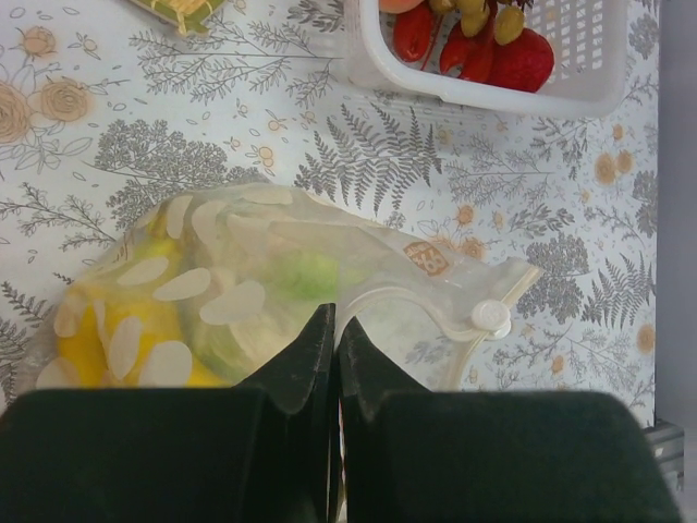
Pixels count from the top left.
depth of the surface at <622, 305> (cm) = 55.1
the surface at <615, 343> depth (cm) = 54.7
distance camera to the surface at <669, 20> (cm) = 59.8
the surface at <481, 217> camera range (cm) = 44.6
